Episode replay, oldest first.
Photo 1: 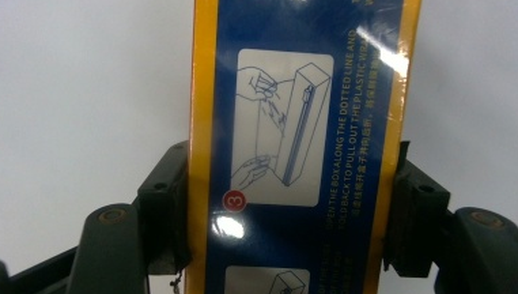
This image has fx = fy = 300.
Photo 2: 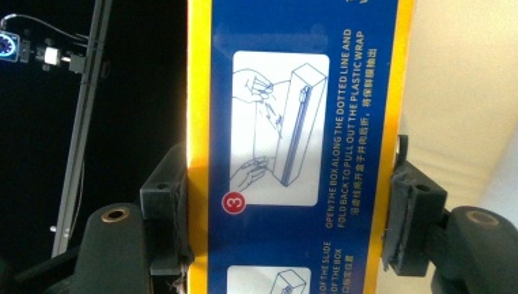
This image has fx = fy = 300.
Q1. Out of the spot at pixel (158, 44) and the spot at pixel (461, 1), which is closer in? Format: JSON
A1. {"estimate": "spot at pixel (461, 1)"}

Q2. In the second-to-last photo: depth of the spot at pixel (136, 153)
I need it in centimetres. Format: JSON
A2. {"estimate_cm": 14.1}

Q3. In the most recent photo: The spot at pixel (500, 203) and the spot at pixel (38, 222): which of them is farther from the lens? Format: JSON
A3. {"estimate": "spot at pixel (38, 222)"}

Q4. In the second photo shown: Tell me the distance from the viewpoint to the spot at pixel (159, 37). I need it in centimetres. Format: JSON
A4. {"estimate_cm": 88.3}

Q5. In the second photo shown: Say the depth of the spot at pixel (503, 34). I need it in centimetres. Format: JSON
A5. {"estimate_cm": 24.7}

